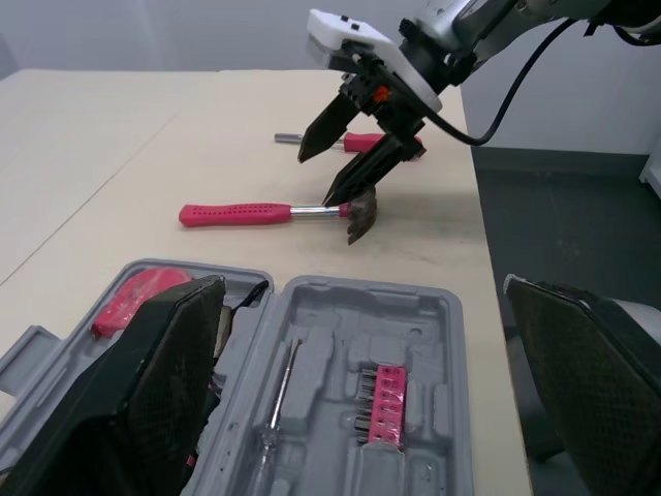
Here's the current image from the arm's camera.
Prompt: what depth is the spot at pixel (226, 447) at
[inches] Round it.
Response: 8 inches.

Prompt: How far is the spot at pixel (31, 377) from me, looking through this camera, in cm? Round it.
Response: 23 centimetres.

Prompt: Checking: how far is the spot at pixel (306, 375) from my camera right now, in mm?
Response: 233 millimetres.

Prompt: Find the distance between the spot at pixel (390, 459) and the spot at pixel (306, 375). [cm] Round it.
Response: 6 centimetres.

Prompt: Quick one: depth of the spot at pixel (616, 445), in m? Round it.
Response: 0.07 metres.

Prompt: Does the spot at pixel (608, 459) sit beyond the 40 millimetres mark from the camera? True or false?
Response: True.

